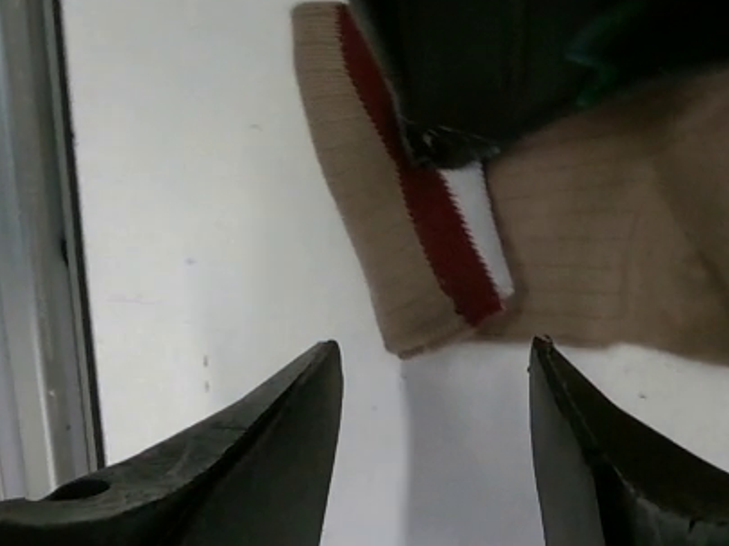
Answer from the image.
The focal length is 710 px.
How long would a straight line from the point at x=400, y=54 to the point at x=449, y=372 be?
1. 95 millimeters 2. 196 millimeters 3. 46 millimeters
1.
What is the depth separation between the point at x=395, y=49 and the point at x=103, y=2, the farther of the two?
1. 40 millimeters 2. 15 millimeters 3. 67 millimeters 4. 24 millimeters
3.
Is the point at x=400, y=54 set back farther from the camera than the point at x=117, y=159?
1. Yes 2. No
2.
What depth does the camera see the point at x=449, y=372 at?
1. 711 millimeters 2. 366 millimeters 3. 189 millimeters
3.
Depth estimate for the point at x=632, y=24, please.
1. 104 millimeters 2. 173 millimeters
1.
